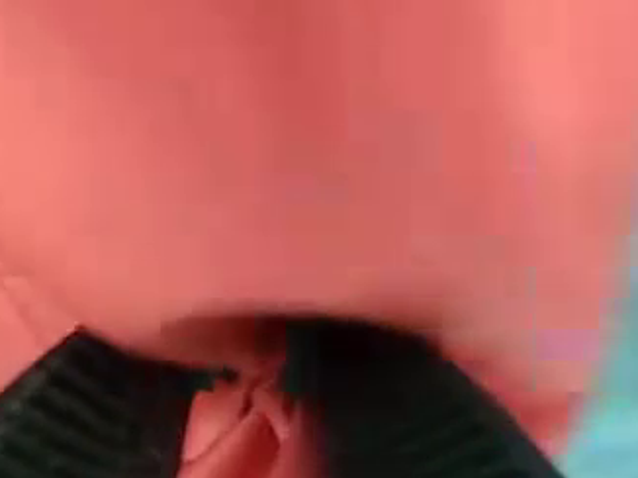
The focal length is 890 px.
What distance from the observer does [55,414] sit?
0.324 ft

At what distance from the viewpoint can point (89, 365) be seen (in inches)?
4.24

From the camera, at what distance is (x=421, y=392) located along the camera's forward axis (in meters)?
0.11

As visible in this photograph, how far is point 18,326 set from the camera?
0.451 ft

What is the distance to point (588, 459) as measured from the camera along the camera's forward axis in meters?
0.16

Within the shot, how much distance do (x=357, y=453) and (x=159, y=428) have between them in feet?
0.07

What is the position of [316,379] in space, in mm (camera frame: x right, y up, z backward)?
(0, -17, -112)

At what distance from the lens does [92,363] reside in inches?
4.25

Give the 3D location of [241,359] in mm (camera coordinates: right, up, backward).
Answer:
(-11, -17, -126)

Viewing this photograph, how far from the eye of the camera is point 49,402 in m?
0.10

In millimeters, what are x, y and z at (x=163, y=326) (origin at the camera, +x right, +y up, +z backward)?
(-21, -12, -121)

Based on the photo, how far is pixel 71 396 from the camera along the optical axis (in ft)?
0.33

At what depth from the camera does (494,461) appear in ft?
0.31
